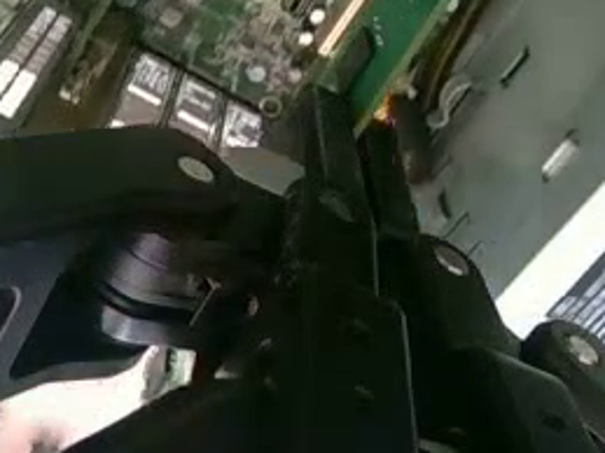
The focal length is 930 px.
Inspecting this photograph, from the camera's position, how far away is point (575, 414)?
99 mm

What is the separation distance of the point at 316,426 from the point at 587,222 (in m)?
0.166

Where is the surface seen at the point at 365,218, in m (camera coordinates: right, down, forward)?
(0.009, -0.001, 0.130)

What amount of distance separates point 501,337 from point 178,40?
0.866 ft

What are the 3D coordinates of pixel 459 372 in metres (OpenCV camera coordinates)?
(0.018, 0.017, 0.107)

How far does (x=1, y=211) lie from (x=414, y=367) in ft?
0.176

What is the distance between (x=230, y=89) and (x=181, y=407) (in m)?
0.293

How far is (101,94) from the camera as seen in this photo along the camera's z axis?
0.310m

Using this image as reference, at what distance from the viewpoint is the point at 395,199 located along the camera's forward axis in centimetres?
14.5

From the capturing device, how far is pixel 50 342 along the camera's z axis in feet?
0.346

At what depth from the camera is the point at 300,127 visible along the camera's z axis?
6.16 inches

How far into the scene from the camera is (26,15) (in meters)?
0.325

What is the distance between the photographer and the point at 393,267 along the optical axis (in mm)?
132

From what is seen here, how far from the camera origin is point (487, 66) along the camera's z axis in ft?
1.050

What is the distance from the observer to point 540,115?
27.0 cm

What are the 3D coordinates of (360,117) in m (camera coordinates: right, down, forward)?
(0.010, -0.019, 0.161)

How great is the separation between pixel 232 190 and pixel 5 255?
3.6 centimetres
